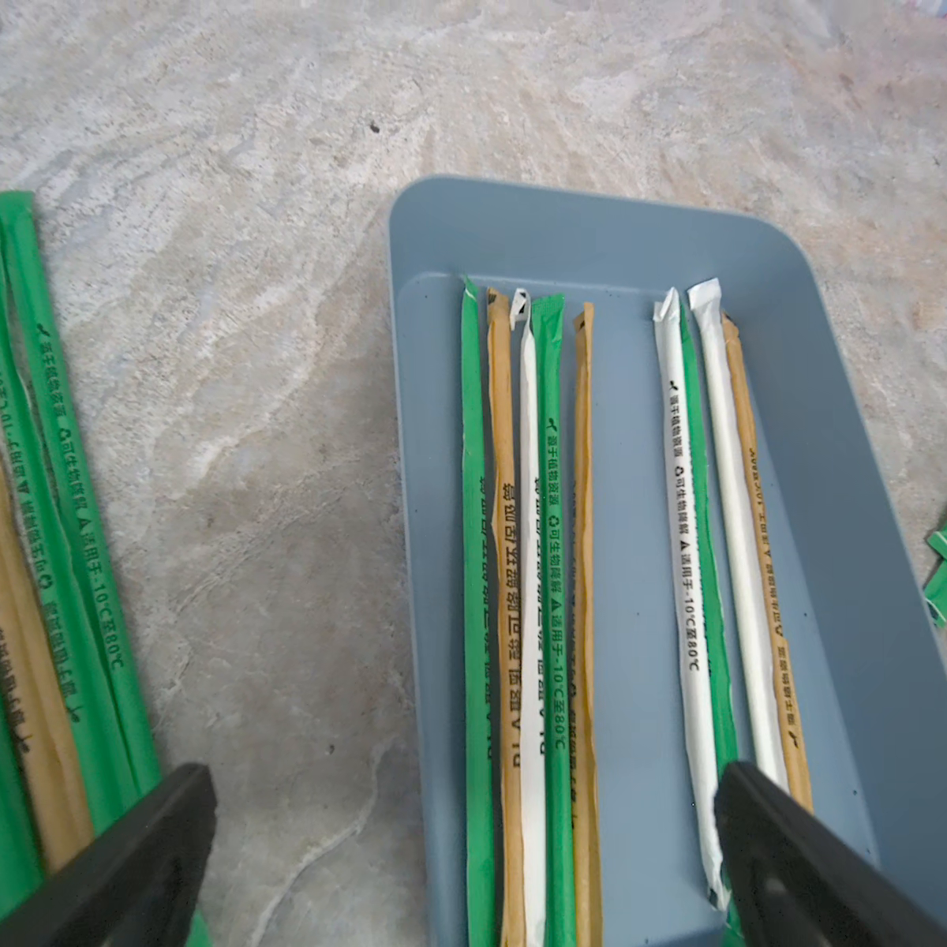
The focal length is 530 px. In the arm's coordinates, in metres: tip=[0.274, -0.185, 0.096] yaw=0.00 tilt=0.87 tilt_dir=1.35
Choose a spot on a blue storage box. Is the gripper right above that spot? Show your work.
Blue storage box: at (829, 656)
Going straight down, the gripper lands at: (407, 744)
Offset right in the picture ≈ 0.170 m
Offset up in the picture ≈ 0.027 m
Picture right, in the arm's axes = (cos(yaw), sin(yaw)) = (cos(0.00), sin(0.00)) = (1.000, 0.000)
Picture up, in the arm's axes = (-sin(yaw), cos(yaw)) = (0.000, 1.000)
Move = offset right · picture right + offset up · picture up = 0.170 · (1.000, 0.000) + 0.027 · (0.000, 1.000) = (0.170, 0.027) m
Target = tip + move = (0.274, -0.185) + (0.170, 0.027) = (0.444, -0.158) m
Length of the move = √(0.170² + 0.027²) = 0.172 m
Lined up (within 0.02 m)? 0.172 ≥ 0.02, so no
